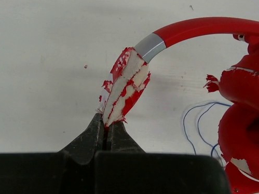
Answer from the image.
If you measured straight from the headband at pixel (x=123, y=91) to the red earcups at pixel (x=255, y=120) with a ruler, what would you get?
roughly 12.5 cm
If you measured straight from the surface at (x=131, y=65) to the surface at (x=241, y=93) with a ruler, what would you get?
roughly 8.1 cm
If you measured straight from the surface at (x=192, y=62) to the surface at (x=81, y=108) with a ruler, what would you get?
roughly 20.5 cm
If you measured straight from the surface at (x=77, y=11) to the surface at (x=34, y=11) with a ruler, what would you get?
roughly 7.4 cm
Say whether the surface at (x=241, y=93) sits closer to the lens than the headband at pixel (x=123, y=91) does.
Nope.
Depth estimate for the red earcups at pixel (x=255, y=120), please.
The camera is 17.3 cm from the red earcups at pixel (x=255, y=120).
